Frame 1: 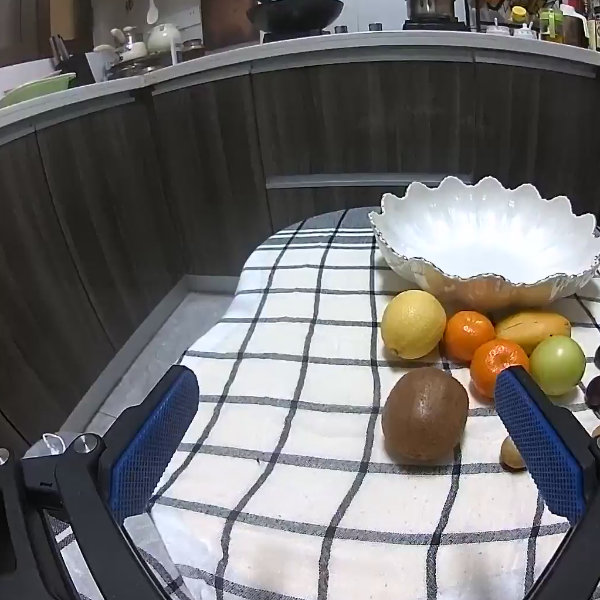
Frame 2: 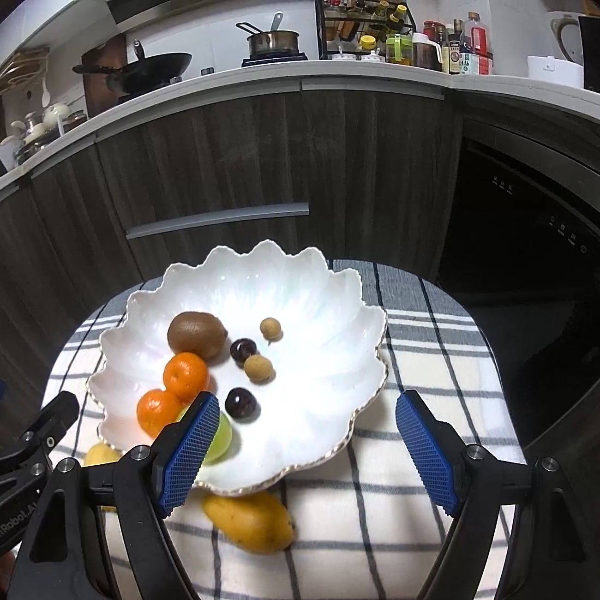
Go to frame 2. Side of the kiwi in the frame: left.
